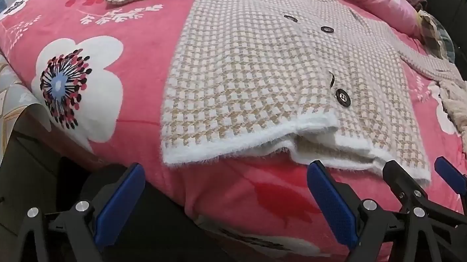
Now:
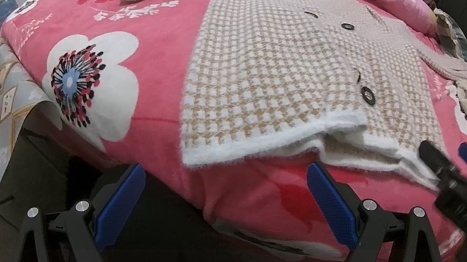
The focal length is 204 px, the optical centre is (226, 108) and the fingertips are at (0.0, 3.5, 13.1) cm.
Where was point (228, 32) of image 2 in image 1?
[208, 37]
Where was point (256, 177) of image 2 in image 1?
[232, 175]
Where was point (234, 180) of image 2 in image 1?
[212, 179]
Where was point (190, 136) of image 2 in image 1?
[170, 137]
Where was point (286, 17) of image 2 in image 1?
[265, 22]
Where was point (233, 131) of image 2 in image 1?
[208, 133]
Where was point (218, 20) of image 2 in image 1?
[199, 25]
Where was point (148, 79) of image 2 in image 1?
[132, 83]
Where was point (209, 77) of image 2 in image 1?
[188, 81]
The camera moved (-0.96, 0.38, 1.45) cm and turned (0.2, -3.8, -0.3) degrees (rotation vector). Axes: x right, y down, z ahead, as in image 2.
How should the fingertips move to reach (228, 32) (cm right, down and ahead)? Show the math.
Same point in image 1: (208, 37)
Lens distortion: small
With the camera's turn undone = (208, 37) rotated by (-0.2, 3.8, 0.3) degrees = (222, 38)
Parallax in x = 222 - 228 = -6 px, too small to triangulate
Depth by eye ≈ 27.8 cm
Right of the camera ≈ 0.4 cm
Down from the camera ≈ -10.9 cm
Offset = (right, down, depth) - fingertips = (0.4, -10.9, 27.8) - (0.0, 3.5, 13.1) = (0.4, -14.4, 14.7) cm
Is that point where the fingertips would close? no
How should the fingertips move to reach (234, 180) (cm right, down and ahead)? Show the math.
Same point in image 1: (212, 179)
Lens distortion: small
With the camera's turn undone = (212, 179) rotated by (-0.2, 3.8, 0.3) degrees = (225, 180)
Parallax in x = 225 - 234 = -9 px, too small to triangulate
Depth by eye ≈ 18.6 cm
Right of the camera ≈ 0.8 cm
Down from the camera ≈ 6.9 cm
Offset = (right, down, depth) - fingertips = (0.8, 6.9, 18.6) - (0.0, 3.5, 13.1) = (0.8, 3.4, 5.5) cm
Is that point where the fingertips would close? no
